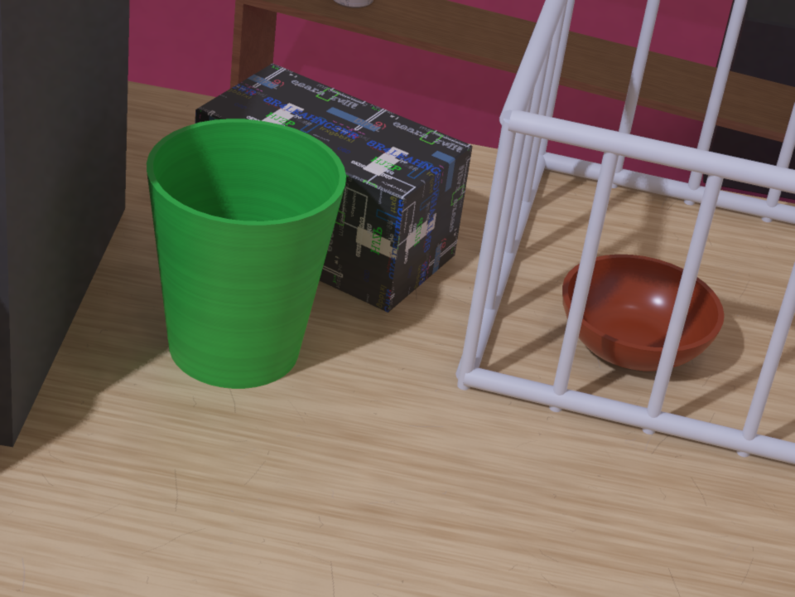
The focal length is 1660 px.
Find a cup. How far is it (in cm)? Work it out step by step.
Location: (235, 265)
Endpoints: (239, 119), (272, 381)
Size in pixels = √((272 − 239)² + (381 − 119)²) = 264 px
Actual size ≈ 12.5 cm
Distance = focal length × actual size ÷ size in pixels = 1660 × 12.5 ÷ 264 = 78.6 cm
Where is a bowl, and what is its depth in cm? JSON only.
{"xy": [641, 311], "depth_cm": 86.8}
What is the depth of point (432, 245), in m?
0.87
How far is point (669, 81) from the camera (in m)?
2.43
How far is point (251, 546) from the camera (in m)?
0.70
